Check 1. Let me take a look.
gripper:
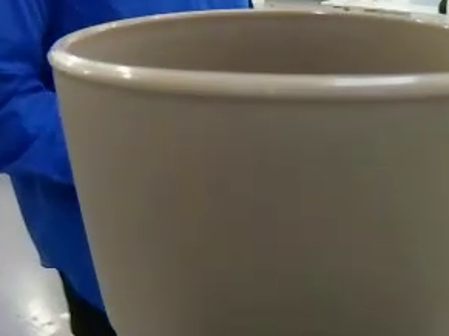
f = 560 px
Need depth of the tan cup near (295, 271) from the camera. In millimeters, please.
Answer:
Maybe 62 millimetres.
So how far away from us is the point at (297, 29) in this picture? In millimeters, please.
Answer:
It's 115 millimetres away.
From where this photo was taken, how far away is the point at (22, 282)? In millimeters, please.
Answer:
I'd estimate 2039 millimetres.
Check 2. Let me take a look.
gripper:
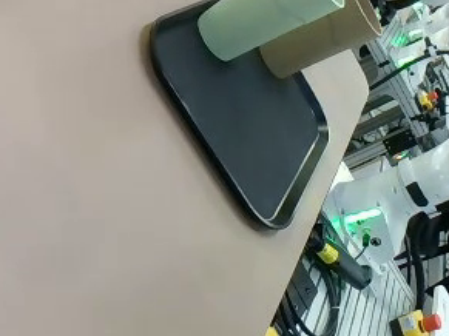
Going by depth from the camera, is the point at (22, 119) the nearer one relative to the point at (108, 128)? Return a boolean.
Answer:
true
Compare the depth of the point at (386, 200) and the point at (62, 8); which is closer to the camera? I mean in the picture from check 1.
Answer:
The point at (386, 200), by the look of it.
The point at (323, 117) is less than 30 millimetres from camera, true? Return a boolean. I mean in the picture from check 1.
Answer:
false
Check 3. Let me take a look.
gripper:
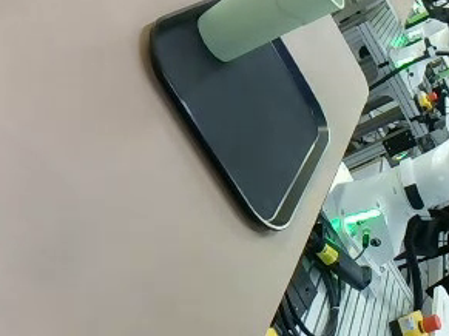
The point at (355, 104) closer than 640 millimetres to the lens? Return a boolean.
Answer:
false
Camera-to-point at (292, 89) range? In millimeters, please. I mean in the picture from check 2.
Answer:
Estimated at 806 millimetres.
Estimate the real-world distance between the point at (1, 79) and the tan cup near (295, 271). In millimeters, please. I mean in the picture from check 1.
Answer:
About 512 millimetres.
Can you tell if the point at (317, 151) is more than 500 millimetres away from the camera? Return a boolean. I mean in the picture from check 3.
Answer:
true
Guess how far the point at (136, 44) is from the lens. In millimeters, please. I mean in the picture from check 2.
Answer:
Roughly 539 millimetres from the viewpoint.
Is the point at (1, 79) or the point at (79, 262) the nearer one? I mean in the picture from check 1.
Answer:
That would be the point at (1, 79).
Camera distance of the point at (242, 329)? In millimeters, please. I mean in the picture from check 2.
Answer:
Approximately 490 millimetres.
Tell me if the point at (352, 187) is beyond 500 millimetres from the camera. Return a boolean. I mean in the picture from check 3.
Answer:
true
